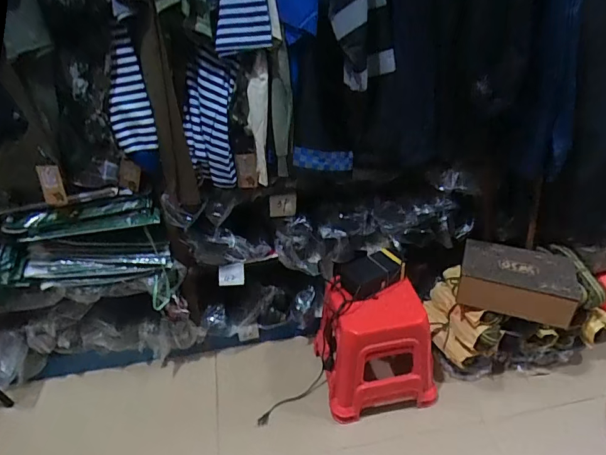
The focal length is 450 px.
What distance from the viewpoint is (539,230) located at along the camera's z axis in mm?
1430

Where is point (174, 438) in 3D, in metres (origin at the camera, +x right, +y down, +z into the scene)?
(-0.424, 0.697, 1.498)

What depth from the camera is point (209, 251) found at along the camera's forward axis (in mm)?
1369

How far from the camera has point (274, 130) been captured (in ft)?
3.838

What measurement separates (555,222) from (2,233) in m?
1.610

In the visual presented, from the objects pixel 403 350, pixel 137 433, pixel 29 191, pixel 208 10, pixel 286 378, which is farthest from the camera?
pixel 286 378

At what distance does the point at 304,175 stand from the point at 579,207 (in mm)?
881

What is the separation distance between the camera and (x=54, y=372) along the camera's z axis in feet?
5.282

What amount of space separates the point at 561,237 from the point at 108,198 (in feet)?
4.462

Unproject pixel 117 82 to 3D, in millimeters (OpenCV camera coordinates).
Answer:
(-440, -343, 1072)

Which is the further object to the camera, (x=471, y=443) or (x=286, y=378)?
(x=286, y=378)

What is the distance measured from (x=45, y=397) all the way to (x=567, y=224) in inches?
71.17

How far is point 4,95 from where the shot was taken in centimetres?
103.7

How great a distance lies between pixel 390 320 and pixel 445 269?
394mm

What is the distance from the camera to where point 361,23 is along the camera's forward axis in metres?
1.052

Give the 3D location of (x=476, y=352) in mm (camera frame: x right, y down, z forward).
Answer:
(545, 392, 1424)

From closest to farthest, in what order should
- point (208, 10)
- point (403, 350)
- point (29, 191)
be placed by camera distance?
1. point (208, 10)
2. point (29, 191)
3. point (403, 350)

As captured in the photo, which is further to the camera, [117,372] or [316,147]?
[117,372]

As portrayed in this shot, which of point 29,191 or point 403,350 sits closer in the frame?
point 29,191

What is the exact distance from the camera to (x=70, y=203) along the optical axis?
120.6 cm

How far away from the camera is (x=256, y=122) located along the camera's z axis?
3.783 feet

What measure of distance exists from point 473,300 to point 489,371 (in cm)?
31.5

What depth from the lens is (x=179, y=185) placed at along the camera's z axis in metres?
1.228
